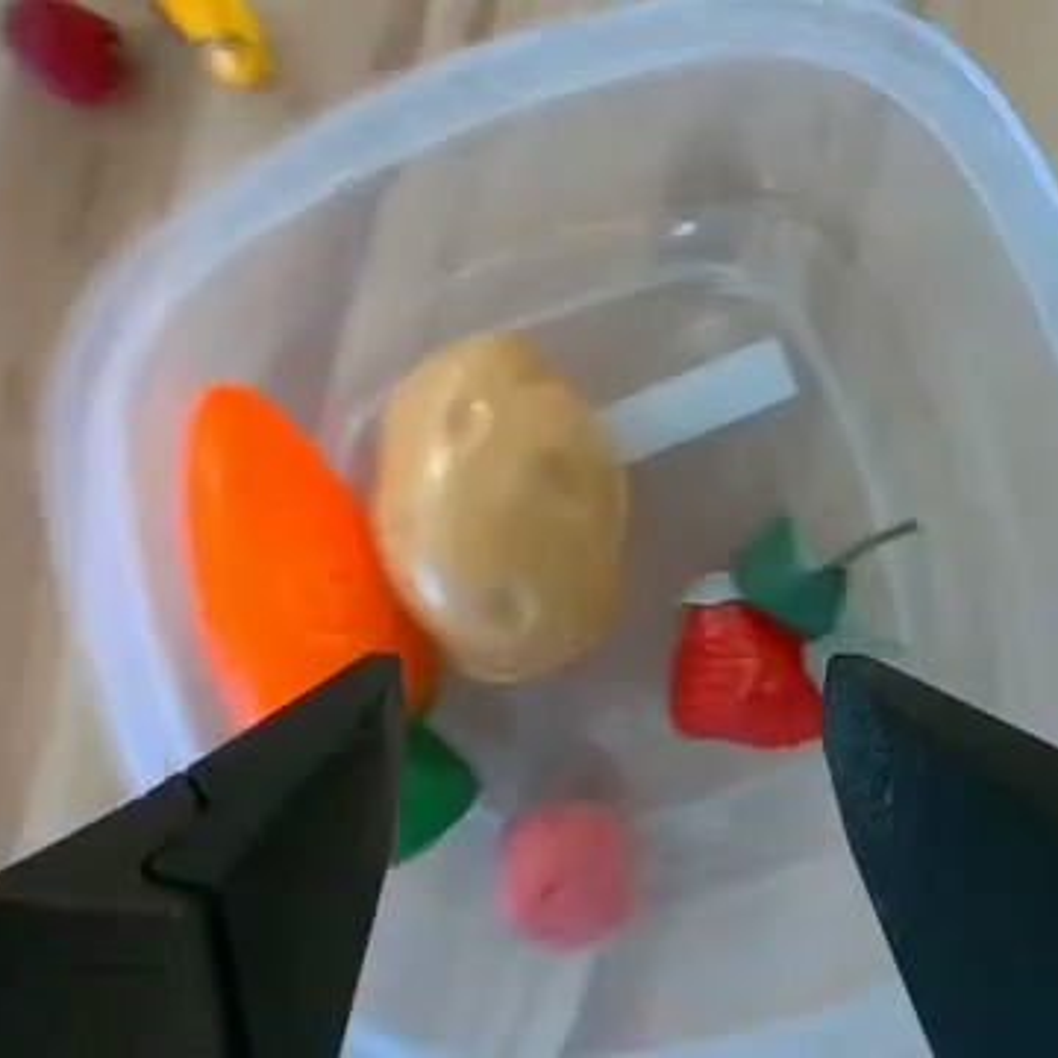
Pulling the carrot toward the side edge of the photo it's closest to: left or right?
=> Left.
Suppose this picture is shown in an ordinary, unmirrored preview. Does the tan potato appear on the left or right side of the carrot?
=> Right.
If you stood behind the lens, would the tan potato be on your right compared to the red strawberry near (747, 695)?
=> No.
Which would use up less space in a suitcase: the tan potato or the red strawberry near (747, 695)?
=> The red strawberry.
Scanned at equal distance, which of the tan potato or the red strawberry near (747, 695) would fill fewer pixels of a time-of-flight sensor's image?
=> The red strawberry.
